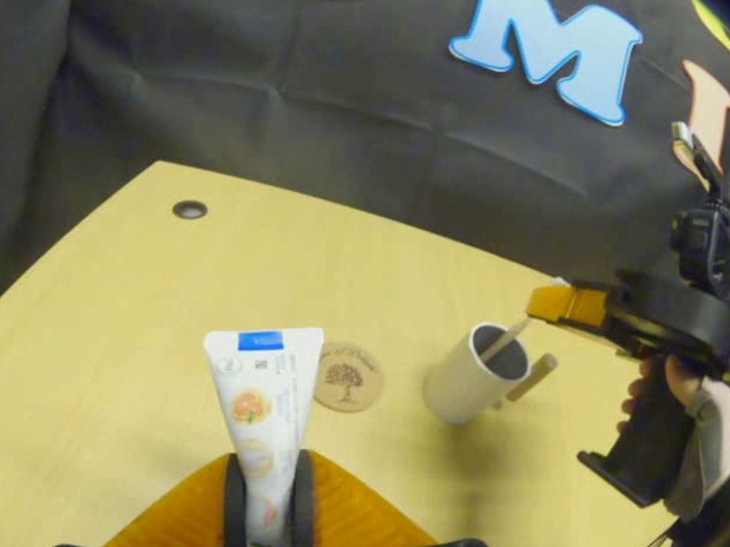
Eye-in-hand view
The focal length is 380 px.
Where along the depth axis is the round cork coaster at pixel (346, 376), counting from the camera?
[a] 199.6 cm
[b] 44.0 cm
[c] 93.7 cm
b
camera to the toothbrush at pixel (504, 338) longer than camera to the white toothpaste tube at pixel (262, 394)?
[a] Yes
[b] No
a
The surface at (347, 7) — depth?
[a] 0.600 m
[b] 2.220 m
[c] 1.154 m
a
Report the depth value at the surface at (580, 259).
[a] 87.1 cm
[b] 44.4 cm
a
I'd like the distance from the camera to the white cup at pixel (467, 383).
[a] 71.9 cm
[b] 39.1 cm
b
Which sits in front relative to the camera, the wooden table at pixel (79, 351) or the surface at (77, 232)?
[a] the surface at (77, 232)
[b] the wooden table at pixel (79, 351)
b
